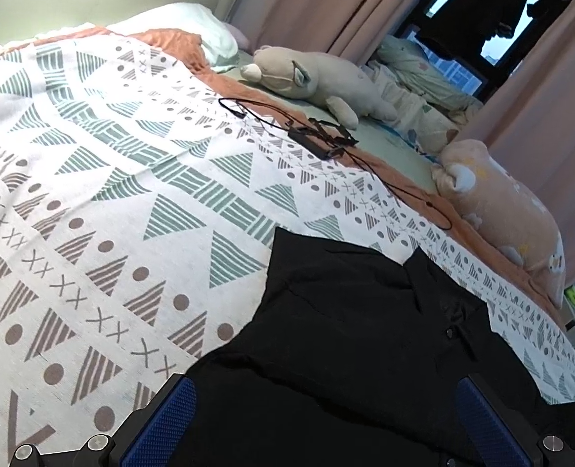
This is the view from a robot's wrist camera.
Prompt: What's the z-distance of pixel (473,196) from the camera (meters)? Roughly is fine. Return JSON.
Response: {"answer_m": 0.79}

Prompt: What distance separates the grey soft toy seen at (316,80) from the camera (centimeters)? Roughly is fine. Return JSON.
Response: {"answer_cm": 90}

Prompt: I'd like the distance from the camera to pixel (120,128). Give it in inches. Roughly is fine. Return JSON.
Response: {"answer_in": 16}

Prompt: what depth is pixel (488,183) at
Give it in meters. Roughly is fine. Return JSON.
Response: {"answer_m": 0.80}

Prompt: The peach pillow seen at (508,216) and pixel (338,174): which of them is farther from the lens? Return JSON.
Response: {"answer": "peach pillow seen at (508,216)"}

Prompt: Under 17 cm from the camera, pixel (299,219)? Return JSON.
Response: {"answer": false}

